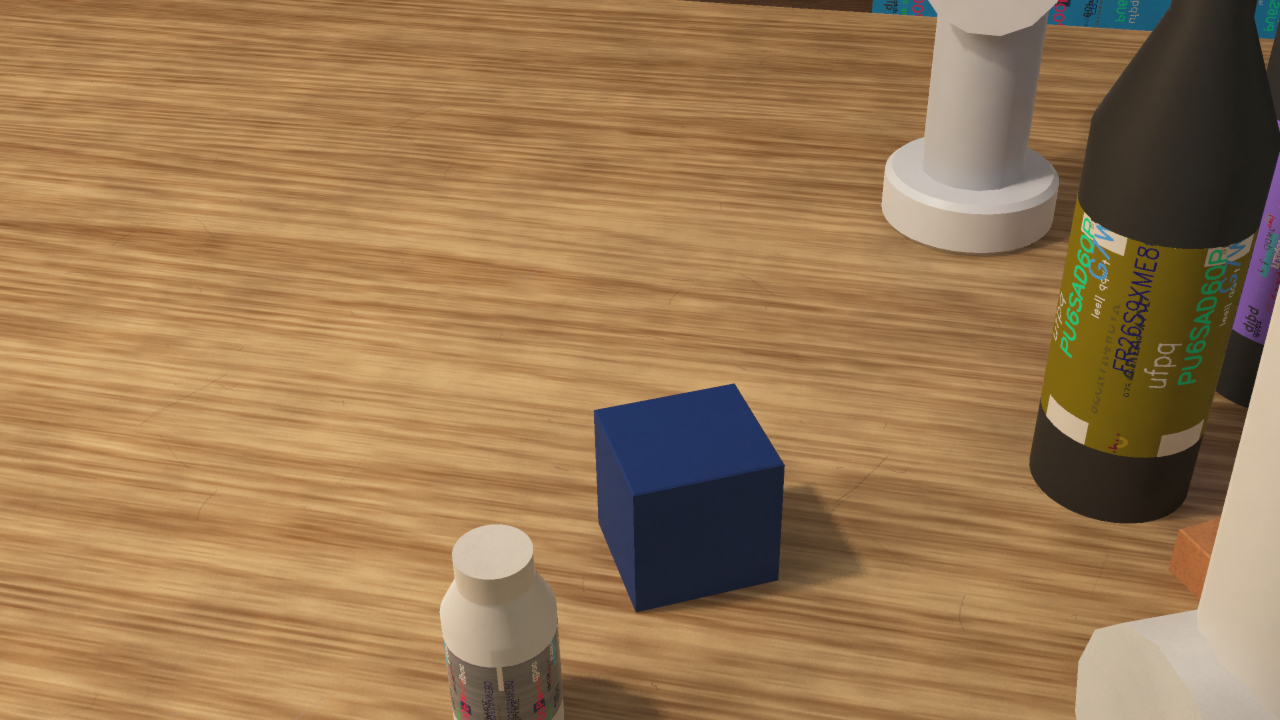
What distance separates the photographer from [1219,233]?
22.67 inches

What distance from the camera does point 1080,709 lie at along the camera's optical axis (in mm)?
421

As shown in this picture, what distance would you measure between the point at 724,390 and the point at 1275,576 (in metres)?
0.325

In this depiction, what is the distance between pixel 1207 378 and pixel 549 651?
0.319 meters

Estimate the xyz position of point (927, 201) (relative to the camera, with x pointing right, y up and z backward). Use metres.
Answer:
(0.177, 0.097, -0.861)

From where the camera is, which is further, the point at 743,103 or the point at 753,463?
the point at 743,103

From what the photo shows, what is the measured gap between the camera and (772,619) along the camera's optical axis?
61.6 cm

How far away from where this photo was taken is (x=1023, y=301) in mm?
826

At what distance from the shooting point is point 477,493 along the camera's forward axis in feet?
2.263

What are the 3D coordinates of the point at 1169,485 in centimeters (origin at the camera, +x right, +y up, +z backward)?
(24.8, -5.9, -65.5)

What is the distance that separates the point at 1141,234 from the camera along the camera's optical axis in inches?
22.93

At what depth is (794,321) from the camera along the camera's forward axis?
2.664 feet

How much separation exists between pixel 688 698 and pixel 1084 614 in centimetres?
18.1

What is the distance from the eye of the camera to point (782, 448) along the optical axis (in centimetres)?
71.5

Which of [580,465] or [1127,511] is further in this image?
[580,465]

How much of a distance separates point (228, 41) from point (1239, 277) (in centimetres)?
86.7
